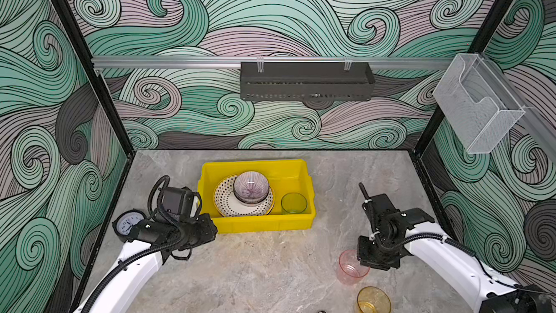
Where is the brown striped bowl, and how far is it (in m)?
(249, 187), 1.025 m
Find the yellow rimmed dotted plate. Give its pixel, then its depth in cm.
(226, 202), 102.7 cm
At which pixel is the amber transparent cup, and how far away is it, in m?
(373, 306), 0.835 m
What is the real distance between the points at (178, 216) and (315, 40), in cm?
67.8
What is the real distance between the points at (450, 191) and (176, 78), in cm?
103.8
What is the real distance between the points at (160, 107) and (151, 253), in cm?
73.8
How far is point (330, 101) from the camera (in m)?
1.117
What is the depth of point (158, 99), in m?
1.095
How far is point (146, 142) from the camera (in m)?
1.254
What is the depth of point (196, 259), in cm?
93.9
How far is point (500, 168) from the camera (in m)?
0.860
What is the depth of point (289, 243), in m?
0.975
